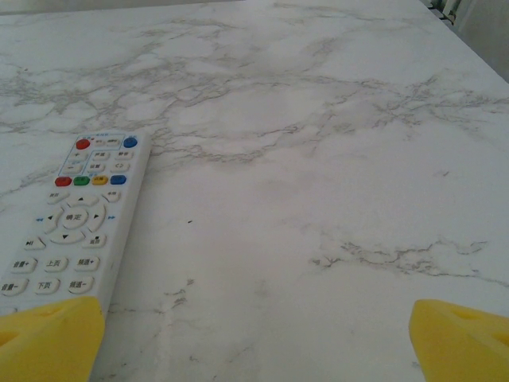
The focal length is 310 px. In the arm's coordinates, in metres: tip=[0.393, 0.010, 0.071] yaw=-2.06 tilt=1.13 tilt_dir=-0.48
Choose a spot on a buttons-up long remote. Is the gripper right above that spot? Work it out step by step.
Buttons-up long remote: at (75, 216)
Going straight down, the gripper lands at: (258, 360)
Gap right in the picture ≈ -0.095 m
Gap up in the picture ≈ 0.061 m
Picture right, in the arm's axes = (cos(yaw), sin(yaw)) = (cos(-2.06), sin(-2.06)) = (-0.470, -0.883)
Picture up, in the arm's axes = (-sin(yaw), cos(yaw)) = (0.883, -0.470)
Move = gap right · picture right + gap up · picture up = -0.095 · (-0.470, -0.883) + 0.061 · (0.883, -0.470) = (0.099, 0.055) m
New position = tip + move = (0.393, 0.010) + (0.099, 0.055) = (0.492, 0.065) m
Length of the move = √(0.099² + 0.055²) = 0.113 m
Lined up (within 0.02 m)? 0.113 ≥ 0.02, so no
